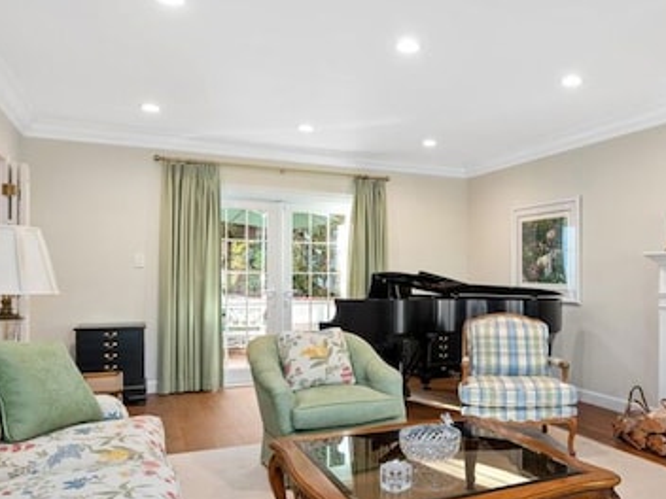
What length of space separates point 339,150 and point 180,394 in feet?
9.79

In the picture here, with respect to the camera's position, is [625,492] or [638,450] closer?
[625,492]

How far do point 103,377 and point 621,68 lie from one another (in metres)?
4.56

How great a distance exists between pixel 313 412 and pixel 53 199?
379 cm

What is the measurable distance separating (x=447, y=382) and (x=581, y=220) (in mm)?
2244

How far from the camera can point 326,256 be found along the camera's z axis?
22.1ft

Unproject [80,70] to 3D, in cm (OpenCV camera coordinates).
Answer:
(-167, -121, 435)

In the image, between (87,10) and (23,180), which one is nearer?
(87,10)

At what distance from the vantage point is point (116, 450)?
2412 mm

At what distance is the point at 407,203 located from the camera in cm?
688

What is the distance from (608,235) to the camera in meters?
4.85

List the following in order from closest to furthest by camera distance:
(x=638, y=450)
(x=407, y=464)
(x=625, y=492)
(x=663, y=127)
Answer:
(x=407, y=464), (x=625, y=492), (x=638, y=450), (x=663, y=127)

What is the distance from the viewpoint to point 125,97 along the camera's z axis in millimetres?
4897

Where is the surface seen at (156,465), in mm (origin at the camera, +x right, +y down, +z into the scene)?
(-650, 825, 2272)

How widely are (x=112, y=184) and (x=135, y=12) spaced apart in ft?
9.50

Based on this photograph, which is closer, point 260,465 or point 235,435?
point 260,465

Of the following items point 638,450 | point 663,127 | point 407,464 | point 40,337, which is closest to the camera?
point 407,464

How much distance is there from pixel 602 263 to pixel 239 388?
3.88 m

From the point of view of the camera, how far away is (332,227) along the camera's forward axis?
676 centimetres

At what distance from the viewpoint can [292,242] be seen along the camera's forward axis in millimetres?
6645

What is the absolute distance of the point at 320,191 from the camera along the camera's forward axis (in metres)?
6.58

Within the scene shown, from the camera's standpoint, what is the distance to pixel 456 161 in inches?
266

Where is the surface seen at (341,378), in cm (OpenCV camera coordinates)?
(7, 83, 367)
